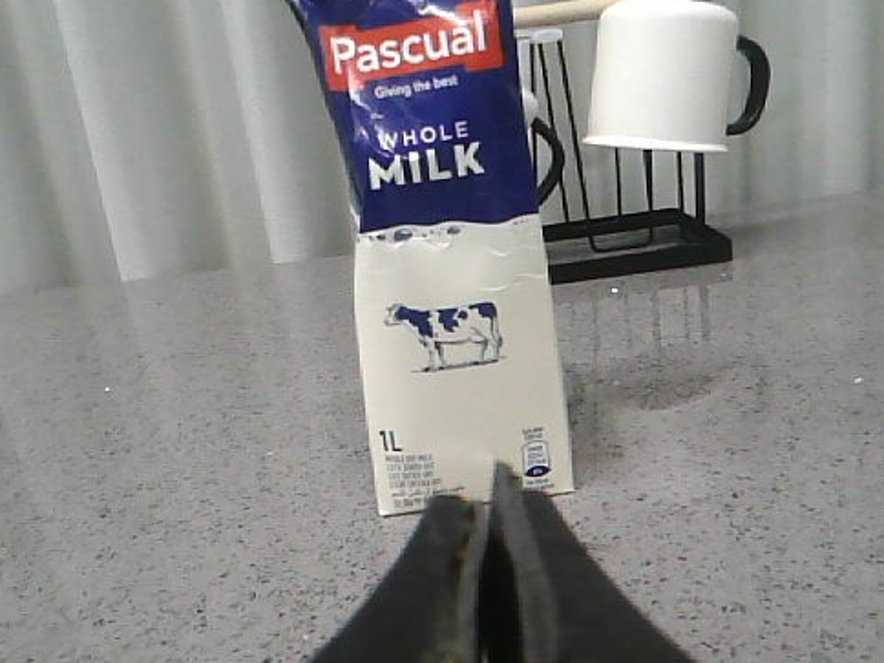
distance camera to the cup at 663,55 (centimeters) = 54.1
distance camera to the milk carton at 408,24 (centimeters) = 27.6
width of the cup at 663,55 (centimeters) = 8.6
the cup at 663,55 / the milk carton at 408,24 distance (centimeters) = 30.5
